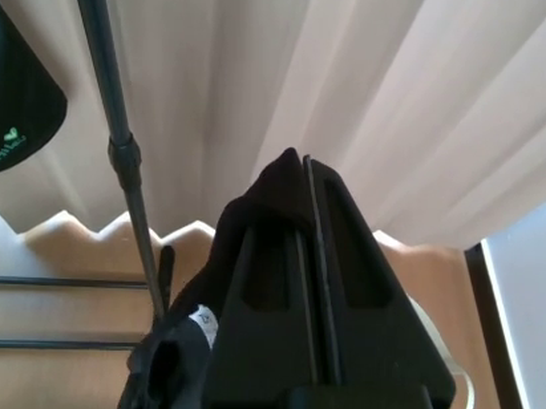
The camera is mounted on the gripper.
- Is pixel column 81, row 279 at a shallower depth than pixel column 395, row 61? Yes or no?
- No
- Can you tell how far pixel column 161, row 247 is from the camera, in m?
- Roughly 1.30 m
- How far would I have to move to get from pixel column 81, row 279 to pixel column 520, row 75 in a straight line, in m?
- Roughly 1.16 m
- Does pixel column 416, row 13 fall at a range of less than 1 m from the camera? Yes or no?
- Yes
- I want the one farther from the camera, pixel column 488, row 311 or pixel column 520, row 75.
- Pixel column 488, row 311
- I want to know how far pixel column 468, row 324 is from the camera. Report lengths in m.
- Roughly 1.39 m
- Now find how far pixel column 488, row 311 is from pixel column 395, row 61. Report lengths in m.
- Roughly 1.02 m
